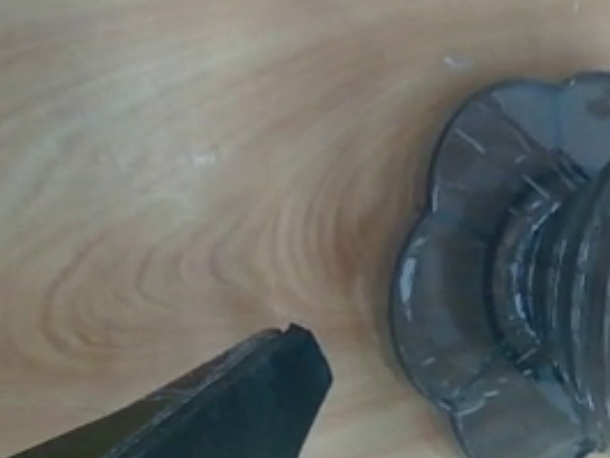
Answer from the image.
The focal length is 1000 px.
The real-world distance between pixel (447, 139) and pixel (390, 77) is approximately two centimetres.
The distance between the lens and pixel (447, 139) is twenty-one centimetres.
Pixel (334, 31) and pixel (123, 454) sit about twelve centimetres from each other.
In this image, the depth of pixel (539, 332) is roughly twenty-one centimetres.
